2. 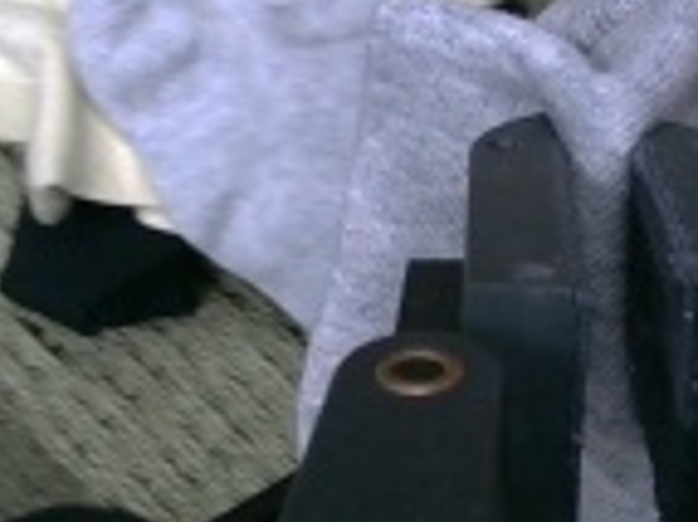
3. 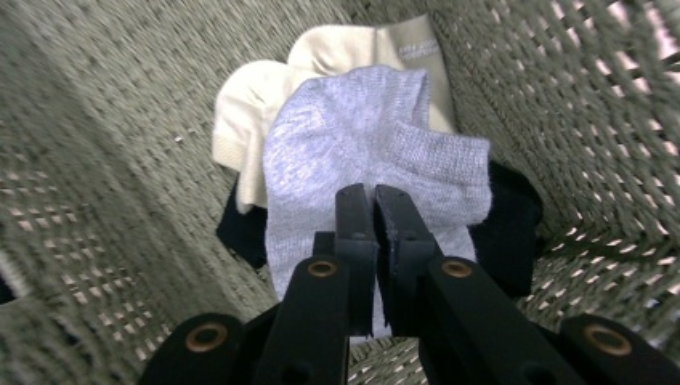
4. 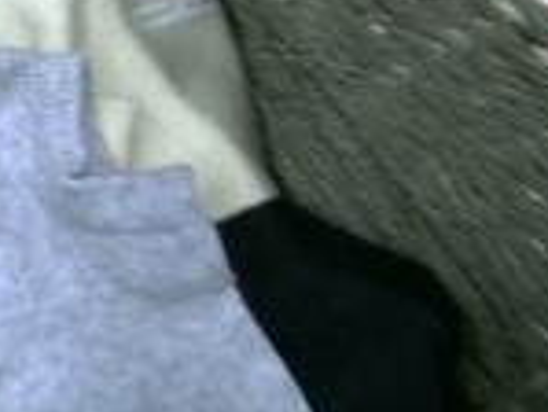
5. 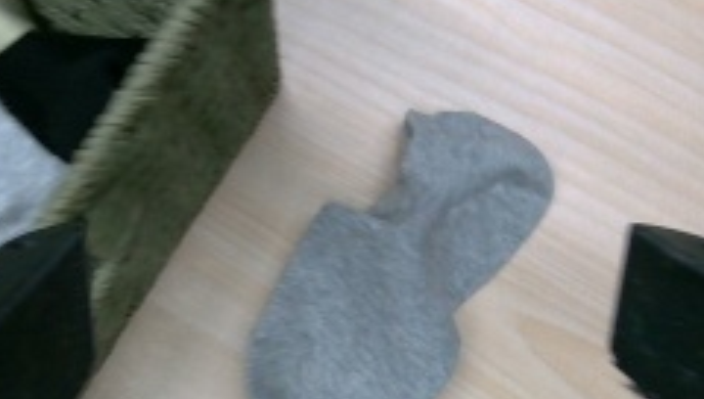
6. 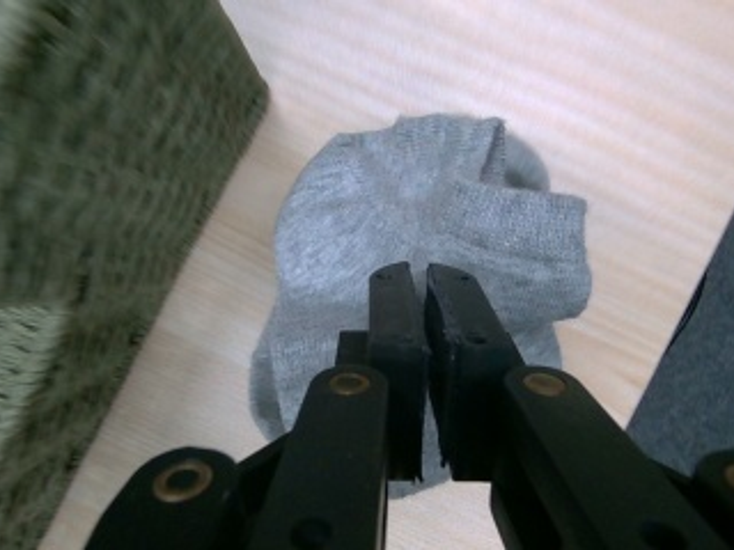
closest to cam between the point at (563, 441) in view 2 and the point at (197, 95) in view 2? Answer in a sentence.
The point at (563, 441) in view 2 and the point at (197, 95) in view 2 differ in depth, and the closer of them is the point at (563, 441) in view 2.

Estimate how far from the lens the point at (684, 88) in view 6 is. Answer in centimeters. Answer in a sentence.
The camera sees the point at (684, 88) in view 6 at a depth of 19.4 centimetres.

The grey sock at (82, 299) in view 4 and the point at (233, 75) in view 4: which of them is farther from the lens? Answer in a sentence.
For the grey sock at (82, 299) in view 4 versus the point at (233, 75) in view 4, the deeper object is the point at (233, 75) in view 4.

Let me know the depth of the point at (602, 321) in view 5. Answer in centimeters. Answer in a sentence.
In camera coordinates, the point at (602, 321) in view 5 has a depth of 25.7 centimetres.

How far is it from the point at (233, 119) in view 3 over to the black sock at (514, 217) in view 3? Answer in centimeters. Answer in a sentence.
A straight line from the point at (233, 119) in view 3 to the black sock at (514, 217) in view 3 would be 16.0 centimetres long.

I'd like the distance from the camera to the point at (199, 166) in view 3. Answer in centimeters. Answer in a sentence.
Judging by eye, the point at (199, 166) in view 3 is 22.1 centimetres from the camera.

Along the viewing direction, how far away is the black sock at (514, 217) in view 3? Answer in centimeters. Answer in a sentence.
The image puts the black sock at (514, 217) in view 3 at a depth of 17.7 centimetres.

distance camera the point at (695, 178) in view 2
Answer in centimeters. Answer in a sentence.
The estimated depth of the point at (695, 178) in view 2 from the camera is 9.1 centimetres.

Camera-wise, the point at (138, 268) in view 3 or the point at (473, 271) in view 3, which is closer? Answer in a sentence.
Between the point at (138, 268) in view 3 and the point at (473, 271) in view 3, the one that comes first in depth is the point at (473, 271) in view 3.

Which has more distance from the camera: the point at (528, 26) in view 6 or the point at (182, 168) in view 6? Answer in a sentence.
Depth comparison of the point at (182, 168) in view 6 and the point at (528, 26) in view 6: the farther is the point at (528, 26) in view 6.

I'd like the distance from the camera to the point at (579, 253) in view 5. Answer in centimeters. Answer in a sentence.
The point at (579, 253) in view 5 appears at a camera distance of 25.9 centimetres.

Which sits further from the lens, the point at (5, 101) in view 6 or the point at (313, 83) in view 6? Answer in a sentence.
Between the point at (313, 83) in view 6 and the point at (5, 101) in view 6, the object deeper in the scene is the point at (313, 83) in view 6.

